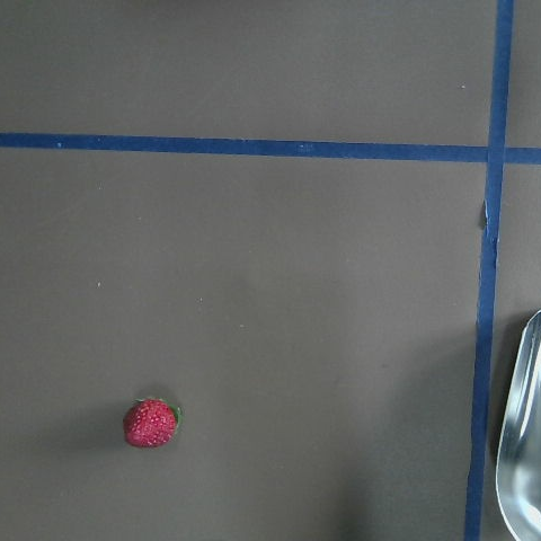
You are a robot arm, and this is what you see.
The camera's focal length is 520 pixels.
Would someone who claims the strawberry at (152,422) lies right of the image centre be mistaken?
Answer: Yes
Someone directly in front of the camera, looking back at it, wants to face the strawberry at (152,422). Should they turn right or left?
Answer: Right
